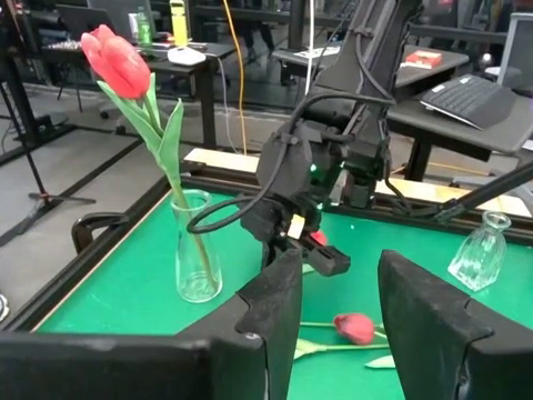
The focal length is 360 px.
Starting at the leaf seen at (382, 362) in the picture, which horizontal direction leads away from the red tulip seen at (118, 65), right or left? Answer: Right
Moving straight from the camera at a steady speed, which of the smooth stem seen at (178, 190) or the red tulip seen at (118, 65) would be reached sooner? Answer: The red tulip
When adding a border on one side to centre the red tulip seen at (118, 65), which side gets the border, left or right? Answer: Left
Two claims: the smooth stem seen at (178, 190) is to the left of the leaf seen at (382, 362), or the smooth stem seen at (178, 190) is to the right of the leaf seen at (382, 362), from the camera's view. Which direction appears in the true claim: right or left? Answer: Left
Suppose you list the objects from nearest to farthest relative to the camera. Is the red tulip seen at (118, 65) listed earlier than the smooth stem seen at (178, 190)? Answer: Yes
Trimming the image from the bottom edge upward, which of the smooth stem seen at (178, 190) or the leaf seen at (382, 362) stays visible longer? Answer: The smooth stem
